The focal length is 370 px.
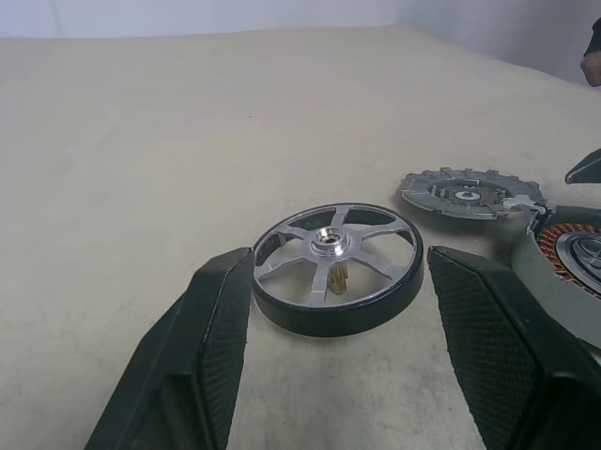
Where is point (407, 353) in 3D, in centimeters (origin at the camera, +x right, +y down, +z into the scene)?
(4.5, 5.2, 15.3)

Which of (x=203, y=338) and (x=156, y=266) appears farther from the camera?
(x=156, y=266)

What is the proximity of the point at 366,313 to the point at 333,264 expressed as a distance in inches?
1.17

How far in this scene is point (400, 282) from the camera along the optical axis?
0.483 feet

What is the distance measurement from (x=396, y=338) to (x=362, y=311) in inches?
1.17

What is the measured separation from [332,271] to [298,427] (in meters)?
0.07

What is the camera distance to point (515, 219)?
0.762ft

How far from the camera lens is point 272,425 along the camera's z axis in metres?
0.13

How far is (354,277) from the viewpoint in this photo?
180 mm

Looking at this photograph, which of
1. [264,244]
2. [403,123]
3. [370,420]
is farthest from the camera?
[403,123]

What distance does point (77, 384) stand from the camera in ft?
0.47

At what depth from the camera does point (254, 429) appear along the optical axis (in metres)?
0.13

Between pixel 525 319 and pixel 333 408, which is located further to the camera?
pixel 333 408

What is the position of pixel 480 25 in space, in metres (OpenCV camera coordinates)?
(0.437, -0.492, 0.868)

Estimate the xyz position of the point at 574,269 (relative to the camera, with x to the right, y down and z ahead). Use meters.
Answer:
(0.130, 0.019, 0.170)

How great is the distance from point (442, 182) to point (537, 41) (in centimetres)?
92.5

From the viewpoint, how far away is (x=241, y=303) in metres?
0.09

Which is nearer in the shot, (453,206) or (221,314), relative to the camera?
(221,314)

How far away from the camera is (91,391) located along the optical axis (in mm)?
141

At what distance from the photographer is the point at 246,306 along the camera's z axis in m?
0.10

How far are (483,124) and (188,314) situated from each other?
0.36 meters

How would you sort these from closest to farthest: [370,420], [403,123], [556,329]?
[556,329], [370,420], [403,123]

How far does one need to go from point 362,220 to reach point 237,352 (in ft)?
0.41
